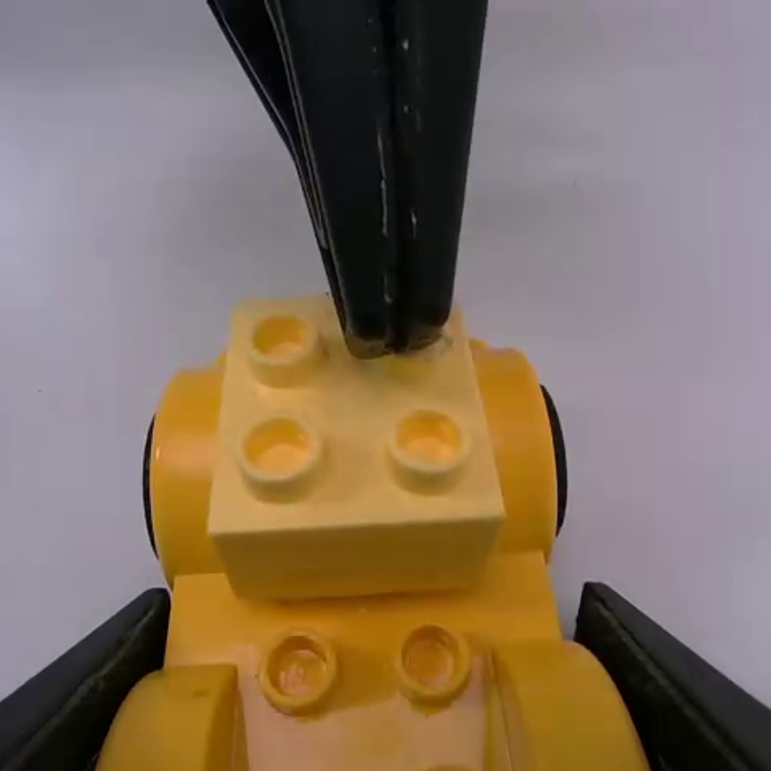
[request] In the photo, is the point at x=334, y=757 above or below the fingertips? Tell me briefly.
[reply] In the photo, the point at x=334, y=757 is below the fingertips.
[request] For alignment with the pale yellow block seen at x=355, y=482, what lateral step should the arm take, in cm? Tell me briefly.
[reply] 0.3 centimetres left.
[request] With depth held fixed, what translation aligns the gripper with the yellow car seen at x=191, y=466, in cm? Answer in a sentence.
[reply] That's 2.5 centimetres left and 2.8 centimetres up.
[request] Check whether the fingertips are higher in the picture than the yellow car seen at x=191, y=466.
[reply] No.
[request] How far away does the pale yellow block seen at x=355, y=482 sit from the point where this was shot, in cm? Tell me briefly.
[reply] Estimated at 7.0 centimetres.
